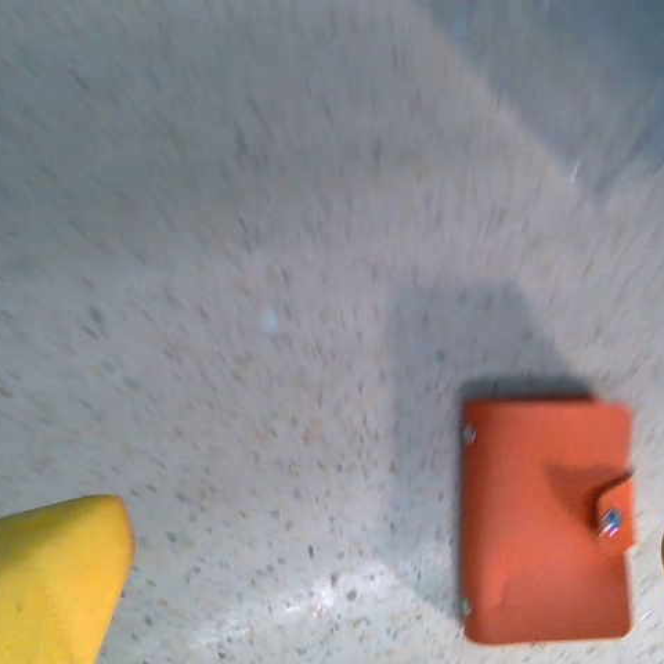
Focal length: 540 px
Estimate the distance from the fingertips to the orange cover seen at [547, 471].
6.0 in.
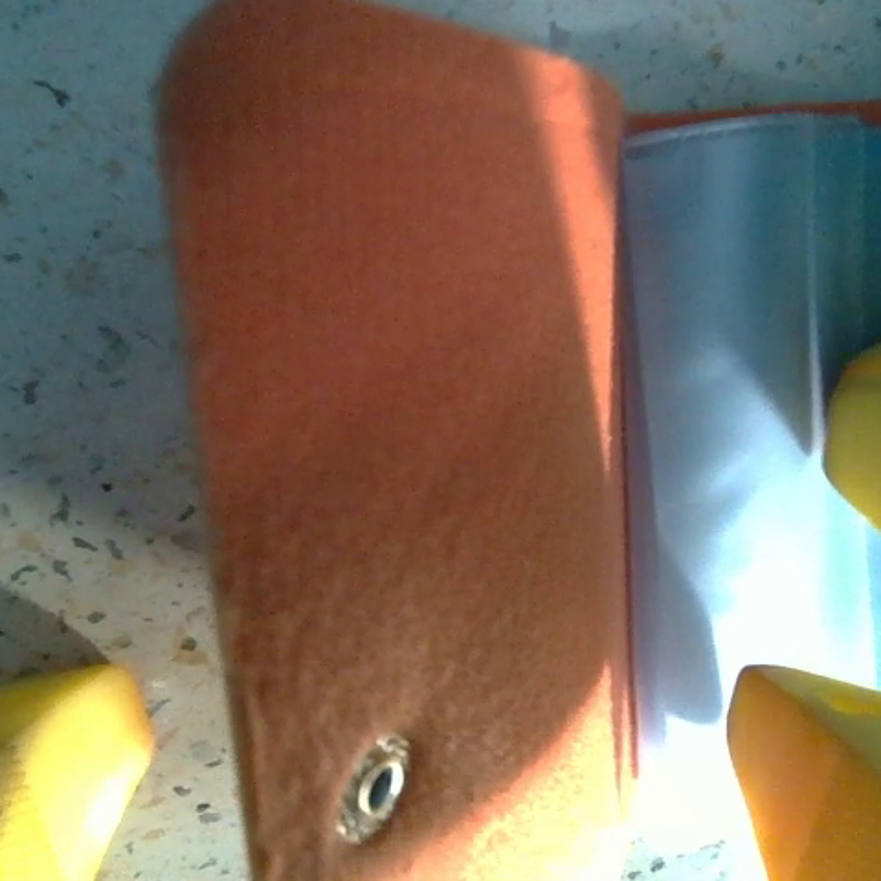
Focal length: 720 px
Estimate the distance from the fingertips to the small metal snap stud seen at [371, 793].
0.5 in.
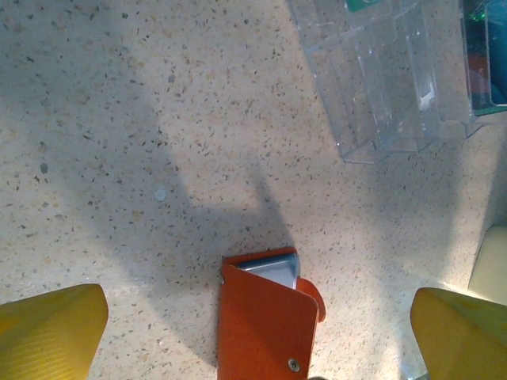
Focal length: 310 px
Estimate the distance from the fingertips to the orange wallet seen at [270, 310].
4.9 in.
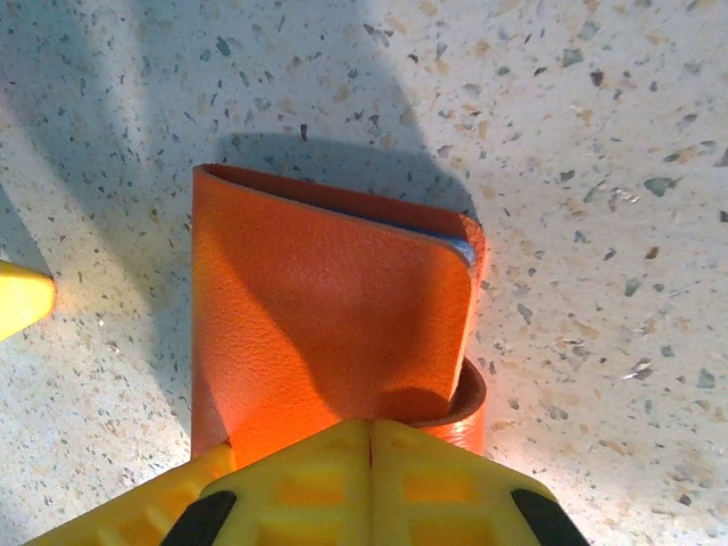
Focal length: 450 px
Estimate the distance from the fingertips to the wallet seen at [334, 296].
1.2 in.
